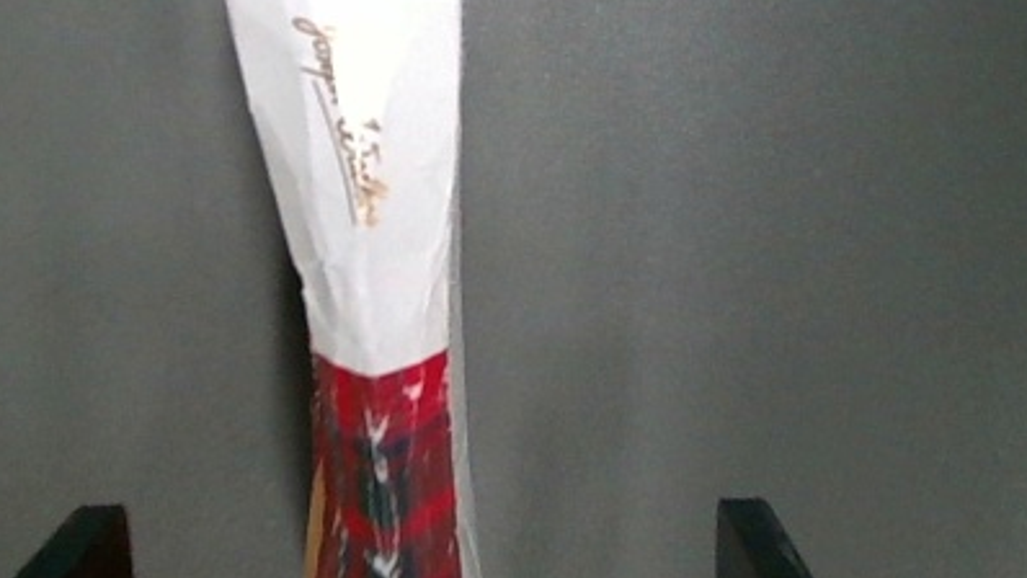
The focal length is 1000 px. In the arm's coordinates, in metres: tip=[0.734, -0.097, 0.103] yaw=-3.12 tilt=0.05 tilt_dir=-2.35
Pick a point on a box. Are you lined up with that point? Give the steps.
Box: pixel (359, 334)
Where the gripper would land: (416, 511)
Gap right in the picture ≈ -0.007 m
Gap up in the picture ≈ 0.033 m
Picture right, in the arm's axes = (cos(yaw), sin(yaw)) = (cos(-3.12), sin(-3.12)) = (-1.000, -0.022)
Picture up, in the arm's axes = (-sin(yaw), cos(yaw)) = (0.022, -1.000)
Move = gap right · picture right + gap up · picture up = -0.007 · (-1.000, -0.022) + 0.033 · (0.022, -1.000) = (0.008, -0.033) m
New position = tip + move = (0.734, -0.097) + (0.008, -0.033) = (0.742, -0.130) m
Distance to move = √(0.008² + (-0.033)²) = 0.034 m
Lined up (within 0.02 m)? 0.034 ≥ 0.02, so no
